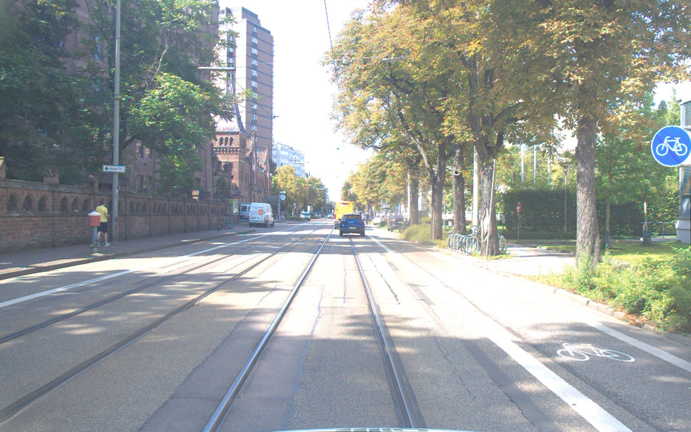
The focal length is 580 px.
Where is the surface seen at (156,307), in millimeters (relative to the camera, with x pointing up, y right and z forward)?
(-1426, -3069, 9149)

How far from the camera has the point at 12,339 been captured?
6.87 m

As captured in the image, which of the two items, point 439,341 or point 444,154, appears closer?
point 439,341

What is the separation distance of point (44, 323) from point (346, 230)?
105ft

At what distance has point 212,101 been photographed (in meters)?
34.6

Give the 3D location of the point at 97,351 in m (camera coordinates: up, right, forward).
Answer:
(-1.45, -2.78, 6.37)

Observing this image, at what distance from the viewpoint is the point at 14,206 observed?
742 inches

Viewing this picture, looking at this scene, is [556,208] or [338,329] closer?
[338,329]

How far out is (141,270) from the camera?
50.4 ft

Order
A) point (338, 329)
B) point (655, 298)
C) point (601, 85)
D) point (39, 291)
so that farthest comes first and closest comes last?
point (601, 85) → point (39, 291) → point (655, 298) → point (338, 329)

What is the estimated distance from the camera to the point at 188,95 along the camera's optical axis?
30.3m

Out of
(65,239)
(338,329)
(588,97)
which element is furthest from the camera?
(65,239)

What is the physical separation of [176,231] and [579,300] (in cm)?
2977

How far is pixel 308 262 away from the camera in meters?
18.2

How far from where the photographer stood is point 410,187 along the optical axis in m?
49.1

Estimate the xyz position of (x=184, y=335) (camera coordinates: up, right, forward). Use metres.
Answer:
(-1.44, -2.04, 7.13)

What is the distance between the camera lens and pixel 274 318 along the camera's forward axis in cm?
830

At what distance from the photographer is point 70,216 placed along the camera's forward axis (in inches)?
886

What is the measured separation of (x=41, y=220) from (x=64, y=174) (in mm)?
5469

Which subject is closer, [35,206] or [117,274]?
[117,274]

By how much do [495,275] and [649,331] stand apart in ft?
23.7

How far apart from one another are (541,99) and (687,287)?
7431 mm

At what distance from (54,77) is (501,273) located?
17936mm
